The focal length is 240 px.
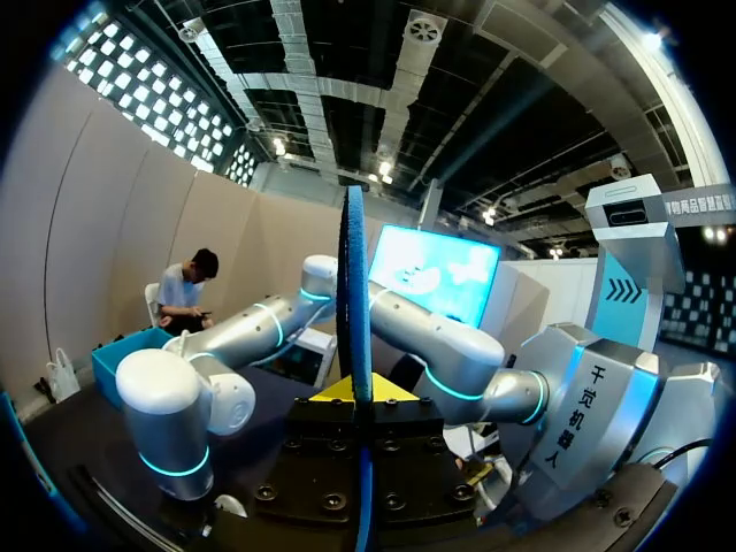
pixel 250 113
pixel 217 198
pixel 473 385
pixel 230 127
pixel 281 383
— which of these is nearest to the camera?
pixel 473 385

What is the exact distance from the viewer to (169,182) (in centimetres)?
160.4

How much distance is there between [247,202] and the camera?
8.384ft

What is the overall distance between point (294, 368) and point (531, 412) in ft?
6.007

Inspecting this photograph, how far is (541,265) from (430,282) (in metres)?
2.170

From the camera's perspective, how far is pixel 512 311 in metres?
2.272

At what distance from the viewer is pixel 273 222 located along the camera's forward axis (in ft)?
8.399

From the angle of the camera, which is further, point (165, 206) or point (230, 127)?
point (230, 127)

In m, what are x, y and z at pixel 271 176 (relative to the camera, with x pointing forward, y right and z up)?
(7.399, -3.247, 3.622)

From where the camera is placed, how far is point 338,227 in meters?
2.461

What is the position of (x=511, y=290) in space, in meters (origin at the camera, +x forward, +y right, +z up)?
(2.256, 1.539, -0.094)

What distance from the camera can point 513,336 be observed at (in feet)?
7.542

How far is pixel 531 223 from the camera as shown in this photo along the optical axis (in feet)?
19.317

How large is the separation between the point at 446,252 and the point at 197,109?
622.5 centimetres

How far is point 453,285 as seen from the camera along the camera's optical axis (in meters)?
1.738

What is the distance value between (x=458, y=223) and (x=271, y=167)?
6630 mm

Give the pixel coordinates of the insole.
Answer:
(353, 299)

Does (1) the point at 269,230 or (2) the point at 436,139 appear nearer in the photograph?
(1) the point at 269,230
